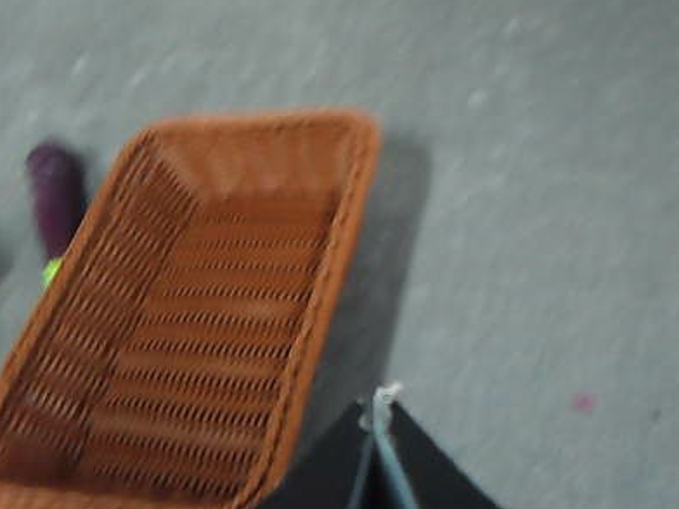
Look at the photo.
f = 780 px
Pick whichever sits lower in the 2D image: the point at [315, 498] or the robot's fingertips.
In the 2D image, the point at [315, 498] appears lower than the robot's fingertips.
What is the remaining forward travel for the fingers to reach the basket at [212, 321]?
Close to 346mm.
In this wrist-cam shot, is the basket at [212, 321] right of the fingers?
no
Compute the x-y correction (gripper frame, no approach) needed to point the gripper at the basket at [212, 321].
Go 111mm left and 145mm down.
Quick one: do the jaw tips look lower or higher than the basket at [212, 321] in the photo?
The jaw tips are lower in the photo.
